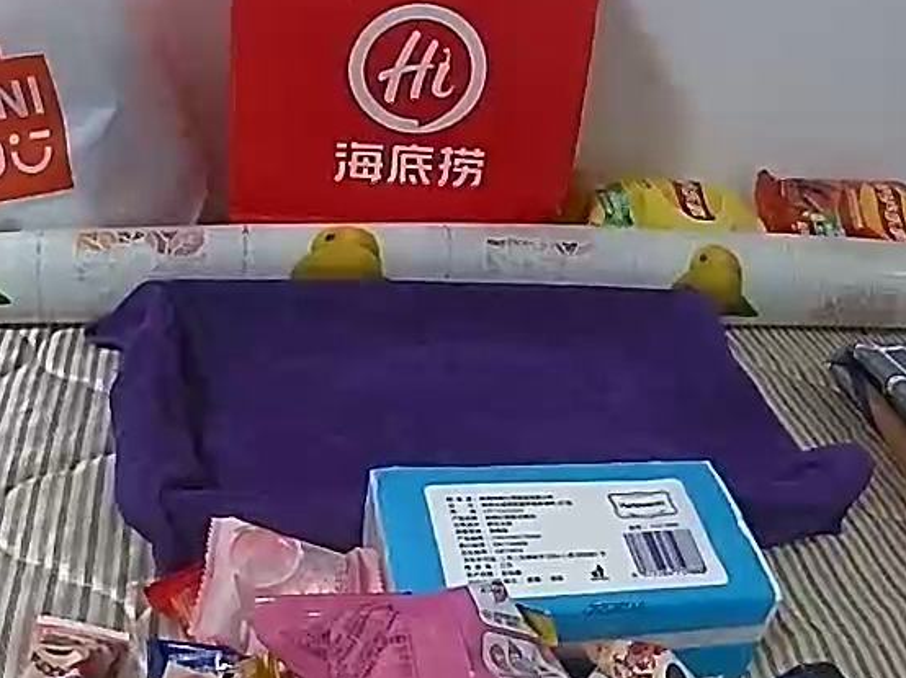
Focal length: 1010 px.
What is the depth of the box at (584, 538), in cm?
41.0
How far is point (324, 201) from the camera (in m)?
0.637
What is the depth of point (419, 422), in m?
0.540
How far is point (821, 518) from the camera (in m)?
0.467
